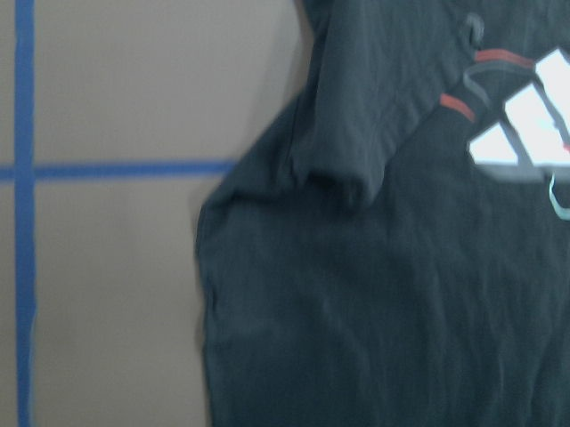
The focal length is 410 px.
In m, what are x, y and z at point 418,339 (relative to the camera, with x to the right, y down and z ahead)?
(0.086, 0.080, 0.269)

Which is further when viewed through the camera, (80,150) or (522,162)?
(522,162)

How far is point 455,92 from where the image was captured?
0.991 ft

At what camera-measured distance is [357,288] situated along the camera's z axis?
26.3 centimetres

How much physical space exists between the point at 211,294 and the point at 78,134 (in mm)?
119

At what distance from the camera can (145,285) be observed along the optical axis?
23.1 cm

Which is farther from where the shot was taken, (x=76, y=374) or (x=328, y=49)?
(x=328, y=49)

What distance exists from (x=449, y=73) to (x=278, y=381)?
0.24 meters

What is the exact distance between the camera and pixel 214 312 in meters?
0.24

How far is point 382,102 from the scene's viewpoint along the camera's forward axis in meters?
0.28

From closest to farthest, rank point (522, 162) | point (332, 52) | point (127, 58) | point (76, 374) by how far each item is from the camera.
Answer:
point (76, 374)
point (127, 58)
point (332, 52)
point (522, 162)

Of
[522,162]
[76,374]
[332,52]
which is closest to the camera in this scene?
[76,374]

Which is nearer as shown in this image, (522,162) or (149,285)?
(149,285)

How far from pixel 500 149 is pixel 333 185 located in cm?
13.9

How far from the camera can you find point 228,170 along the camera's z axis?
9.96 inches

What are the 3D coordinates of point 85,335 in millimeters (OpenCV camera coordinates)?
(-106, 64, 220)

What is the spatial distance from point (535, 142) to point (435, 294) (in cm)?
14.7

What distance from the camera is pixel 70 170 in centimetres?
23.1

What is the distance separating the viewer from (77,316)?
0.22 m

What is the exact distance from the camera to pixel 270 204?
25.4 cm

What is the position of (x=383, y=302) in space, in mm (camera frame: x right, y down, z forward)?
(63, 56, 267)

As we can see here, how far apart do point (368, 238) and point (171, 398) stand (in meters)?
0.15
